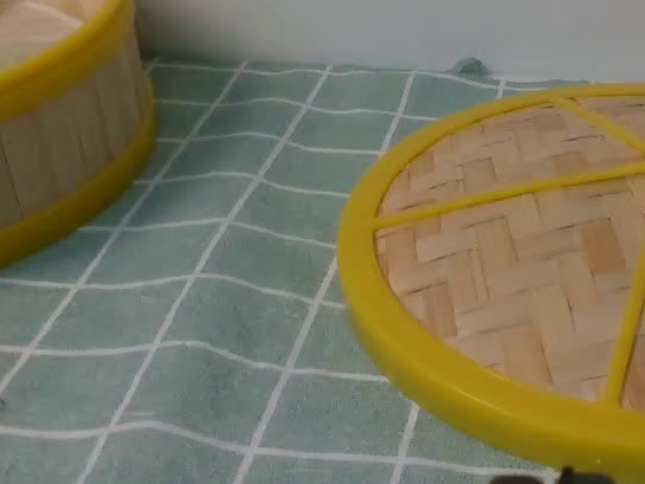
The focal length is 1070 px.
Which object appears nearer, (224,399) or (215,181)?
(224,399)

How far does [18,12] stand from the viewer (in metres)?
0.601

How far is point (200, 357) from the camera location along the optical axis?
0.396m

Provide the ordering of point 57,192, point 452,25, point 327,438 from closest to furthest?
1. point 327,438
2. point 57,192
3. point 452,25

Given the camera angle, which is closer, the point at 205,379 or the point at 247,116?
the point at 205,379

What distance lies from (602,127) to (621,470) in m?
0.193

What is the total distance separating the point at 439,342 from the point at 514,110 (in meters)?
0.179

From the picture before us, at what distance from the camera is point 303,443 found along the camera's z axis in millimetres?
354

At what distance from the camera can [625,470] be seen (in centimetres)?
32.0

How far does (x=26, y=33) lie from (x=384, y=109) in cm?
18.3

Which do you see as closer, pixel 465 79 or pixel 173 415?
pixel 173 415

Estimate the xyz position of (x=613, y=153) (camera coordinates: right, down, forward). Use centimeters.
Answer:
(12.0, -3.8, 43.7)

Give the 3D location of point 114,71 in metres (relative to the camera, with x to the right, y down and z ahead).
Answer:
(-0.087, -0.073, 0.489)

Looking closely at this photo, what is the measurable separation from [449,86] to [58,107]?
0.675ft

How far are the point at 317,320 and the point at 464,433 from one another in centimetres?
8.4

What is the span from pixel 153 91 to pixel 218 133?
0.127 feet

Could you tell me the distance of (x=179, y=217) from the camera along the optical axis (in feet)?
1.566

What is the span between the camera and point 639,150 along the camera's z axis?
1.429ft

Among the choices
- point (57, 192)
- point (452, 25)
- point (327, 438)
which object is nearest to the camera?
point (327, 438)

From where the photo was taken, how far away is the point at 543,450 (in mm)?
330

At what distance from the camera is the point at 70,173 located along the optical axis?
0.469 metres

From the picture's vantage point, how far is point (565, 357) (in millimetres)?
346

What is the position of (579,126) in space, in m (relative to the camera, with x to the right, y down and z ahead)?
(0.114, -0.052, 0.471)
